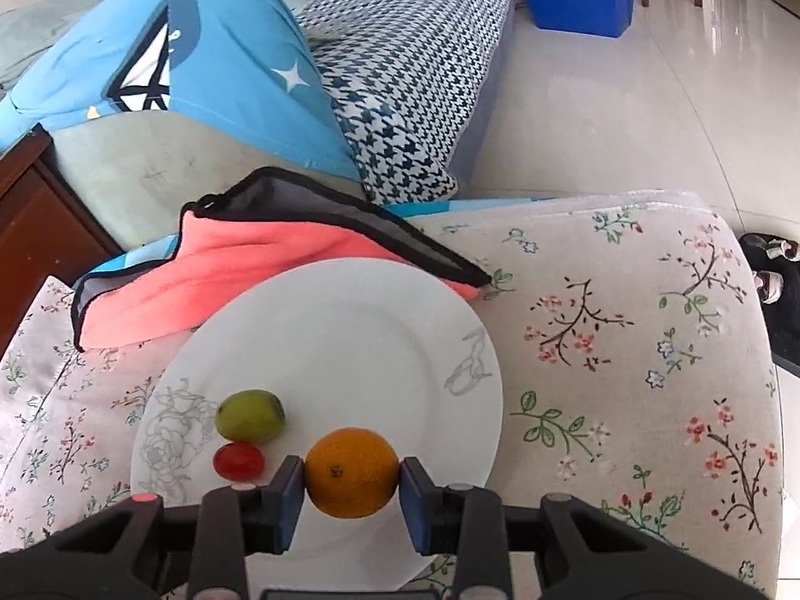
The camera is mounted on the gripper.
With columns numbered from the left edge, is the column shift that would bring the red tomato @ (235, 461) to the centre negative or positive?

positive

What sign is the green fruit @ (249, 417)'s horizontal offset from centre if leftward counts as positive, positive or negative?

positive

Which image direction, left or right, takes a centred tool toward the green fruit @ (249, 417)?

left

